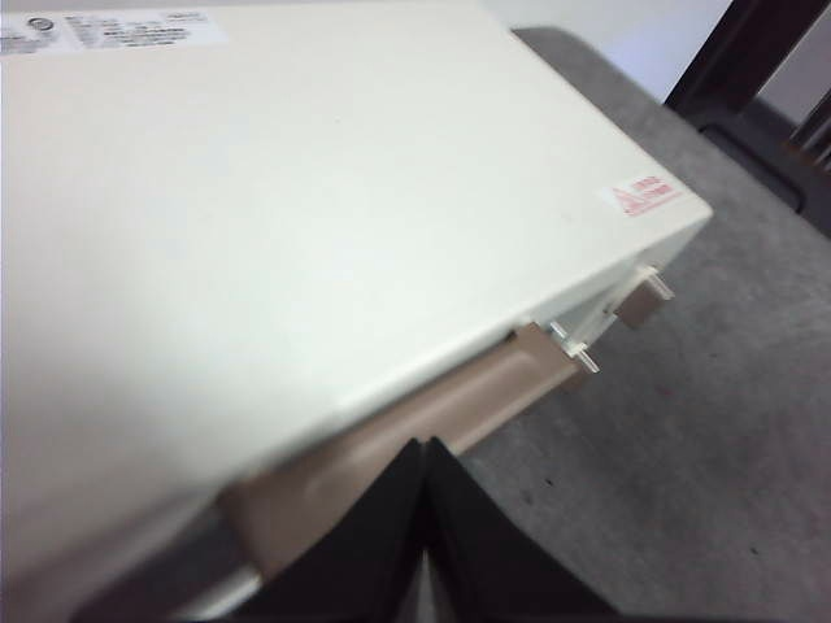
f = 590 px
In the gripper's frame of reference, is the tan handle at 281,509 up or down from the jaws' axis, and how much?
Down 36 mm
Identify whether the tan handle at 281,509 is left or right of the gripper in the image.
Left
